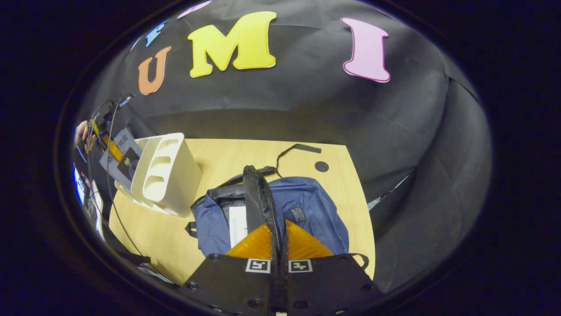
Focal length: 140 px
the schoolbag at [306, 211] depth estimate:
0.364 meters
far object point [286, 210] vs point [326, 109]:
point [326, 109]
point [284, 191] depth from viewpoint:
0.401 meters
point [251, 102] to the schoolbag at [306, 211] straight line:
0.448 meters
